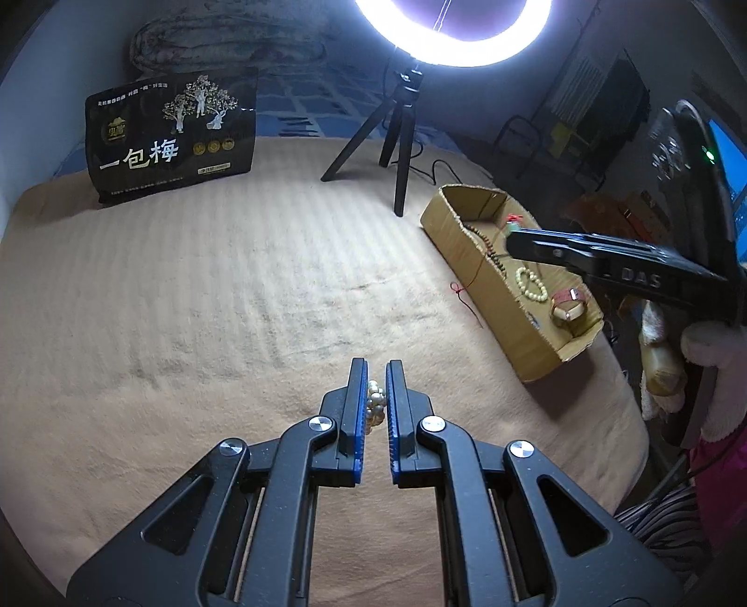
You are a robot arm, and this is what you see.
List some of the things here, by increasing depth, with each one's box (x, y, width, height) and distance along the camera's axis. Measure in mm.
- cardboard box: [421, 185, 183, 197]; 260 mm
- red strap watch: [551, 288, 37, 35]; 335 mm

